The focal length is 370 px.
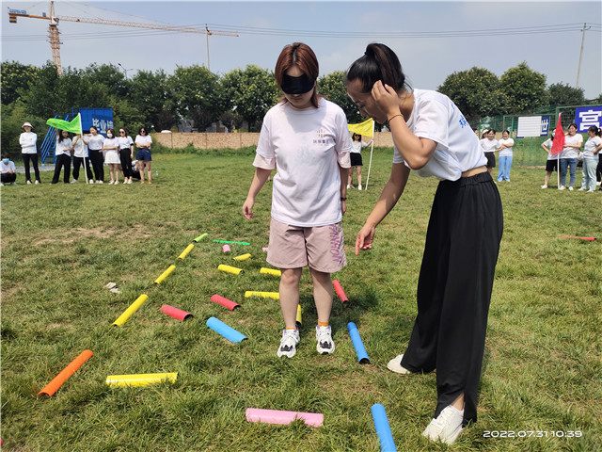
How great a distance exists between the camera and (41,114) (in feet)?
93.9

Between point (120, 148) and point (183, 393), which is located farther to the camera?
point (120, 148)

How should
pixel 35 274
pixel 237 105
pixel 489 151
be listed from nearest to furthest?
pixel 35 274, pixel 489 151, pixel 237 105

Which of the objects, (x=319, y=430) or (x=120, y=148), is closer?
(x=319, y=430)

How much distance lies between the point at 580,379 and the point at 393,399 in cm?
139

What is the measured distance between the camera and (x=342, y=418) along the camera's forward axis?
7.66 ft

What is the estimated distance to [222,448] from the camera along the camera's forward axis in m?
2.12

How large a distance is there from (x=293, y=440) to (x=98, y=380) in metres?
1.48

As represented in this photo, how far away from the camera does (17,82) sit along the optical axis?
59.4 metres

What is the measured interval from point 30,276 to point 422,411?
4.74 meters

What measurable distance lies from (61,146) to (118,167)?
2.07m

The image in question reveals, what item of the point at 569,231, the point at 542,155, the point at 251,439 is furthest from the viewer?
the point at 542,155

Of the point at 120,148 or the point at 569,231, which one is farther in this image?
the point at 120,148

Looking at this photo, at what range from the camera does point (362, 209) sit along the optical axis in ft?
29.0

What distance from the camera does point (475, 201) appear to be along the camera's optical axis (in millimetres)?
2055

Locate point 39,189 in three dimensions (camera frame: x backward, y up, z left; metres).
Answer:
(-11.95, 1.16, 8.39)

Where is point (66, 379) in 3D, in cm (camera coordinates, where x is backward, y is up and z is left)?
(-264, -109, 167)

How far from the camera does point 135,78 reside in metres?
56.4

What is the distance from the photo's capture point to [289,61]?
250cm

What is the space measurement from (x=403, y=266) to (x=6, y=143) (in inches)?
998

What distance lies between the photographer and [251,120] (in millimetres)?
53469

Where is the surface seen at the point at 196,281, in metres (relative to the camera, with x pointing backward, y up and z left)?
(-4.50, -0.67, 1.27)

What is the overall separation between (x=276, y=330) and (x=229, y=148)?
117 ft
